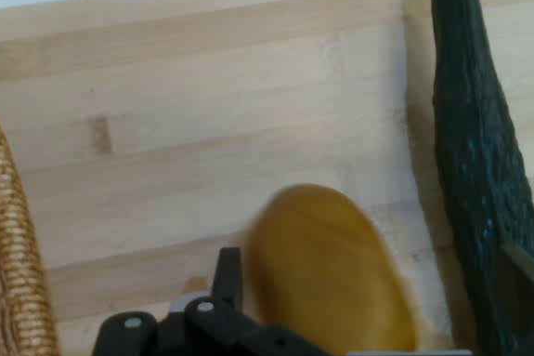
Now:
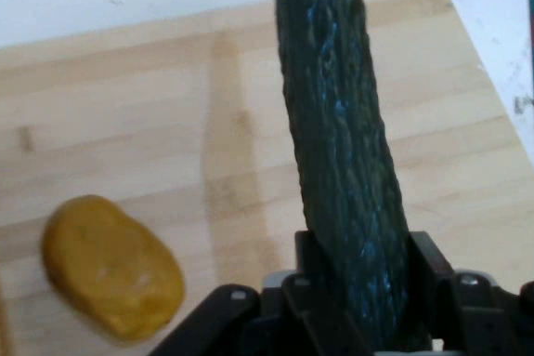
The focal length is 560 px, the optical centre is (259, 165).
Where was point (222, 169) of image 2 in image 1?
[380, 193]
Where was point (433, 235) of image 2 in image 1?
out of view
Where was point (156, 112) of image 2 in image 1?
[283, 103]
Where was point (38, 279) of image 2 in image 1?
hidden
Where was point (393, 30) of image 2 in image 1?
out of view
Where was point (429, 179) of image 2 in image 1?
out of view
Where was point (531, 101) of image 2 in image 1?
out of view
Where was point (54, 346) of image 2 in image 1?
out of view
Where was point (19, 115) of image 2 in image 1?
[93, 99]
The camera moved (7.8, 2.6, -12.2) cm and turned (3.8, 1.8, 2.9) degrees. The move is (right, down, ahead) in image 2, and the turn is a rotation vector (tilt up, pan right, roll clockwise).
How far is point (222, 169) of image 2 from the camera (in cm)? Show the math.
Match in image 1: (380, 193)
Lens distortion: small
Corrected for the turn = (380, 193) rotated by (-3.8, -1.8, -2.9) degrees = (364, 224)
Parallax in x = 364 - 222 = 142 px
Pixels from centre = 364 - 259 = 105 px
Depth = (focal length * move right - pixels from centre * move ahead) / parallax = (560 * 7.8 - 105 * (-12.2)) / 142 = (4368 - (-1281)) / 142 = 5649 / 142 = 39.8 cm
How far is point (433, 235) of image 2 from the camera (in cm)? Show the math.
Match in image 1: out of view, so can't triangulate
Depth by eye ~ 38.2 cm
